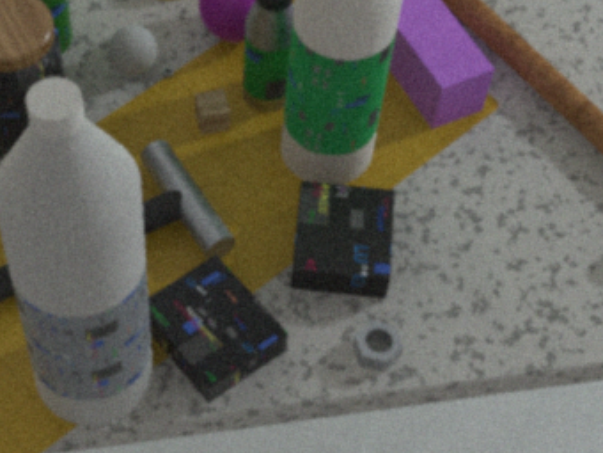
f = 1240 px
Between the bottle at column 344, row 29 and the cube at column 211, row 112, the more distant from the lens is the cube.
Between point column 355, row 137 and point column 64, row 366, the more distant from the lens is point column 355, row 137.
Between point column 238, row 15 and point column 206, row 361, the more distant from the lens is point column 238, row 15.
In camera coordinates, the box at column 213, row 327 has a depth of 0.915 m.
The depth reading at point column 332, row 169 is 1.014 m.
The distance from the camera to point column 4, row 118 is 0.974 m.
